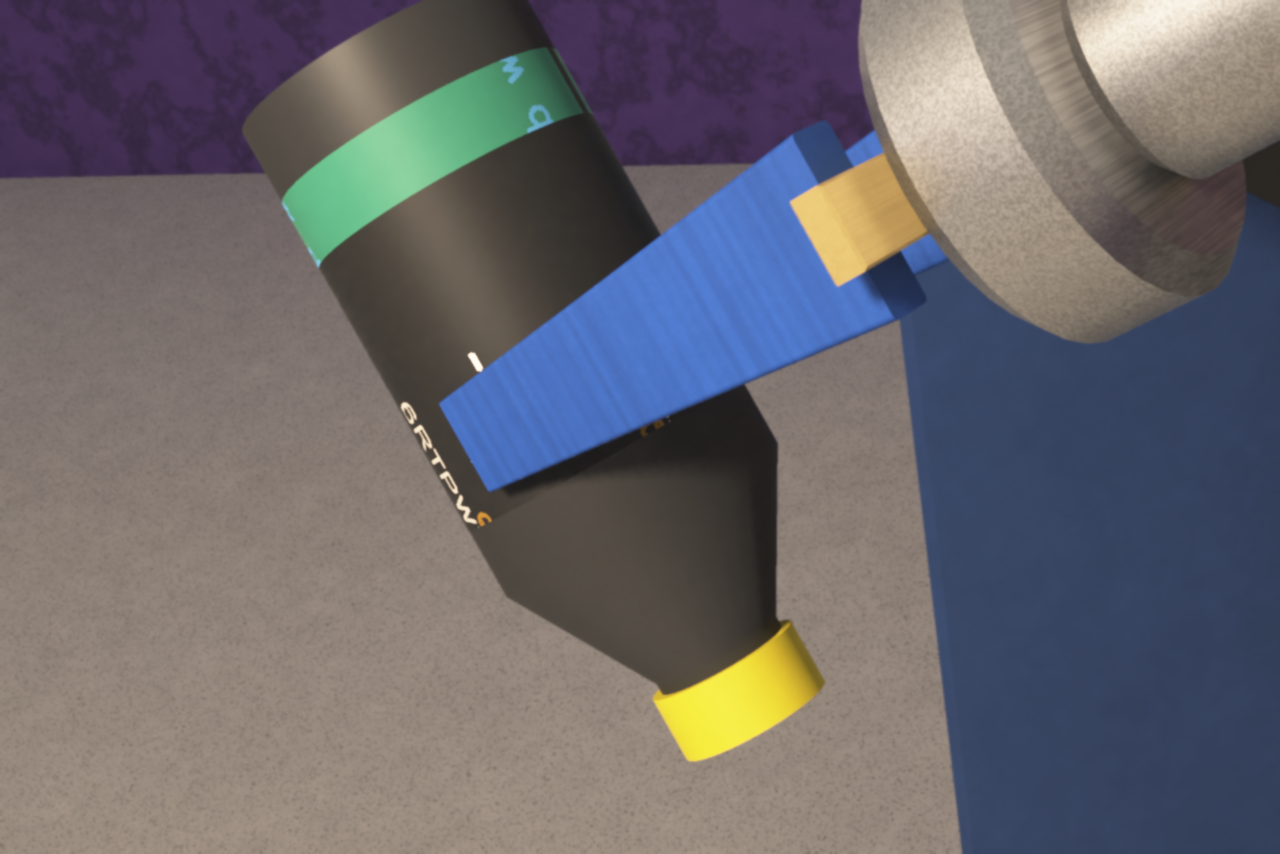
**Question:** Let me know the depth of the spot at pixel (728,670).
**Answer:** Depth: 37.2 centimeters.

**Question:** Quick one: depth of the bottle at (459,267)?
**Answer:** Around 35.6 centimeters.

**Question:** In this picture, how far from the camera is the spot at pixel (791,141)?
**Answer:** Looks like 29.6 centimeters.

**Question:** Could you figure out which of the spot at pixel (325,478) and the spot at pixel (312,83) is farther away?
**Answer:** The spot at pixel (325,478) sits farther back.

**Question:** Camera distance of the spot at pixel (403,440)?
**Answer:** Roughly 278.8 centimeters.

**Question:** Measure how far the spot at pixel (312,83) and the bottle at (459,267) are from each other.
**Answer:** 4.1 centimeters or so.

